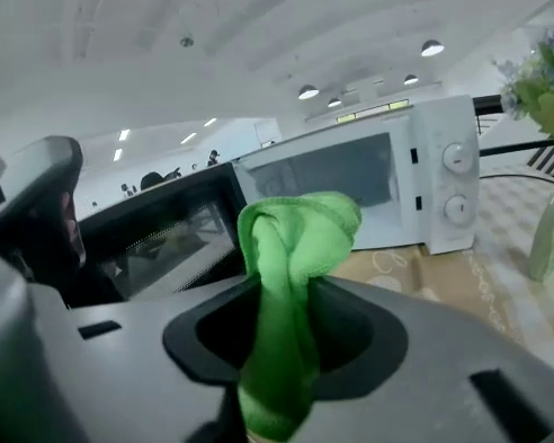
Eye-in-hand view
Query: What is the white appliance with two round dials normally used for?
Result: Heating food
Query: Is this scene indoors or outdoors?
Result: Indoors
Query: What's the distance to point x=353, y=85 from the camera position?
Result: 4217 millimetres
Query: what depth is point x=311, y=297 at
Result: 103 millimetres
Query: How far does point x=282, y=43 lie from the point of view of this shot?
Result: 2525 millimetres
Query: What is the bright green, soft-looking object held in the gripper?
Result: It is a green cloth.
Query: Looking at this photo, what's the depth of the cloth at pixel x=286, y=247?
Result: 108 millimetres
